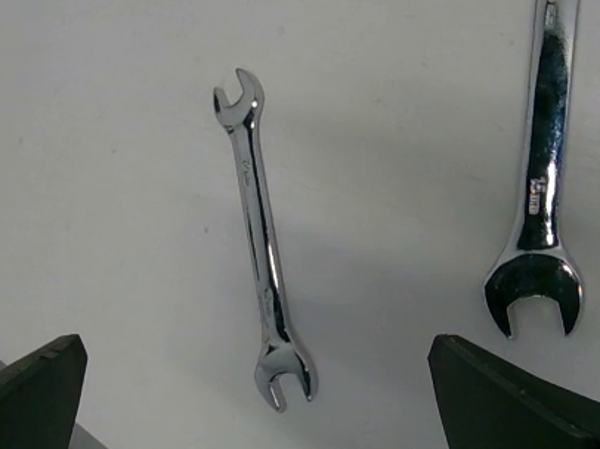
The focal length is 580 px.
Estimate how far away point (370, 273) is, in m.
0.232
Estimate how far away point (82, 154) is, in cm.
32.8
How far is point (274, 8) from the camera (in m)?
0.250
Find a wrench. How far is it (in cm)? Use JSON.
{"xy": [283, 356], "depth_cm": 25.6}
